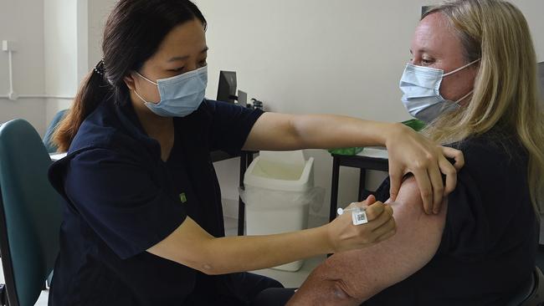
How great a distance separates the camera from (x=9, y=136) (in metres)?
1.03

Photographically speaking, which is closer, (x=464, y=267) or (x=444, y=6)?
(x=464, y=267)

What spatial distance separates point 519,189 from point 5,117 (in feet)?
12.6

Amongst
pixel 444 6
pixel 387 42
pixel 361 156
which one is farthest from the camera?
pixel 387 42

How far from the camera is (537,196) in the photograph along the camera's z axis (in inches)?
36.1

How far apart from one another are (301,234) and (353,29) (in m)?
2.57

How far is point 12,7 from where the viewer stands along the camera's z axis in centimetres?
351

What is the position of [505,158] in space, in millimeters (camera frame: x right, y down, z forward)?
(436, 10, 807)

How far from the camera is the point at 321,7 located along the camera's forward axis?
10.3 ft

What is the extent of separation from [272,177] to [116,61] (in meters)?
2.03

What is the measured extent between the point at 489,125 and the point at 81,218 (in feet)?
2.82

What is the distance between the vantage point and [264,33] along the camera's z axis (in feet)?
11.1

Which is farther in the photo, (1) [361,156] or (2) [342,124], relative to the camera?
(1) [361,156]

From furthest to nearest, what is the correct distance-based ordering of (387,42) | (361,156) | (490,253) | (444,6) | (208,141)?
(387,42)
(361,156)
(208,141)
(444,6)
(490,253)

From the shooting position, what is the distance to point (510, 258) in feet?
2.71

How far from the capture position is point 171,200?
0.86 metres

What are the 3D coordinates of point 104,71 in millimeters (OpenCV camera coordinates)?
(-404, -196, 1038)

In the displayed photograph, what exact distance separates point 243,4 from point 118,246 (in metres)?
2.95

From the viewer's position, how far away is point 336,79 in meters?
3.17

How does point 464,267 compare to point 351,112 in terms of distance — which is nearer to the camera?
point 464,267

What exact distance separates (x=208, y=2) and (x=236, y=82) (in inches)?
31.5

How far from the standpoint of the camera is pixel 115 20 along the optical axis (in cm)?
95

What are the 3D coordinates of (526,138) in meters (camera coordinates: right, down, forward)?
(0.51, -0.03, 0.87)
